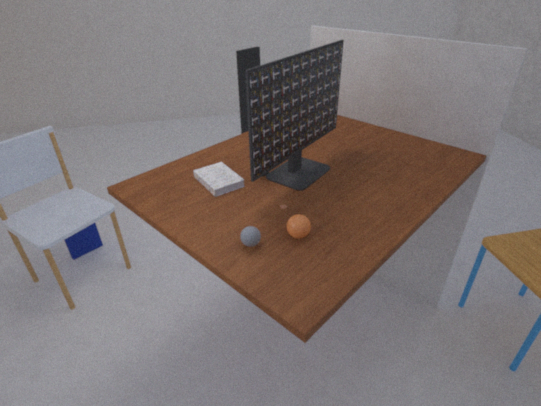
Report the depth value at the ball located at x=298, y=226. (in meters)
1.00 meters
quick check: the book located at x=218, y=178 or pixel x=319, y=151 closer to cam?
the book located at x=218, y=178
How far does pixel x=381, y=169 lie from the point of view of this shot in meters?
1.39 meters
How far off is the monitor located at x=292, y=114 from whoever took this picture in meters?
1.20 meters
Distance from camera to pixel x=310, y=94: does it exceed 0.6 meters? Yes or no?
yes
Depth estimate for pixel x=418, y=95, please. (in meters)
1.57 meters
